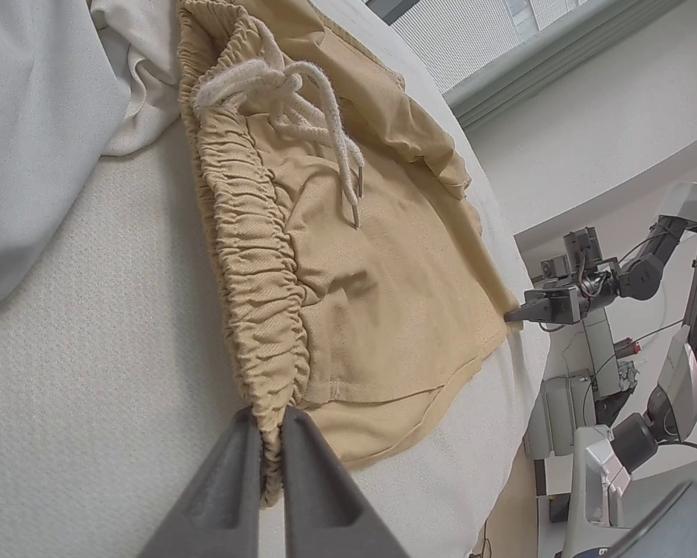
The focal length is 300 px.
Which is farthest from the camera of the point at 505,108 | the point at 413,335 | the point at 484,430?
the point at 505,108

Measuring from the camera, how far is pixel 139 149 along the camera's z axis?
92 mm

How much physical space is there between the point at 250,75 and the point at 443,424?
23.3 cm

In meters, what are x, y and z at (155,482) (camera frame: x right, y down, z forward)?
(-0.049, 0.060, 0.065)

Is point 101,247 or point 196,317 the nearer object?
point 101,247

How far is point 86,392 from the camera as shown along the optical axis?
57 millimetres

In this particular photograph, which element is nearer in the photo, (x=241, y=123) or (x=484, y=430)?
(x=241, y=123)

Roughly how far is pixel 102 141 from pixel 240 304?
0.074 metres

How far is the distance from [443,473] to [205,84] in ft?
0.840

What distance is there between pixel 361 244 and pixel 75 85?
0.482ft

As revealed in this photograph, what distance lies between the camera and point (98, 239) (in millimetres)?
72

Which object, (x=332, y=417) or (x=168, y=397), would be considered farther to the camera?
(x=332, y=417)

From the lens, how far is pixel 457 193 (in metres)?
0.327

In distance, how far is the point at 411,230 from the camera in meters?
0.247

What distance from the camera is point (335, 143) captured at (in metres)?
0.138

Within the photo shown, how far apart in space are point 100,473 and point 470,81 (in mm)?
2094

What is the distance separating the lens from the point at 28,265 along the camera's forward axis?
49 mm

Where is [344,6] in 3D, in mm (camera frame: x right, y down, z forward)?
(27, -557, 494)

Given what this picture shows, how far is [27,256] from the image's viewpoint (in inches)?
1.86

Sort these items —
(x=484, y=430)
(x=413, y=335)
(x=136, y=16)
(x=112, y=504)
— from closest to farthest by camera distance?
(x=112, y=504)
(x=136, y=16)
(x=413, y=335)
(x=484, y=430)

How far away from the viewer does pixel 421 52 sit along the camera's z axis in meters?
1.376

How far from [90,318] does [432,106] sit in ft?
2.833

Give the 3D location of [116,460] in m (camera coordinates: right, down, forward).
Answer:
(-0.057, 0.051, 0.058)
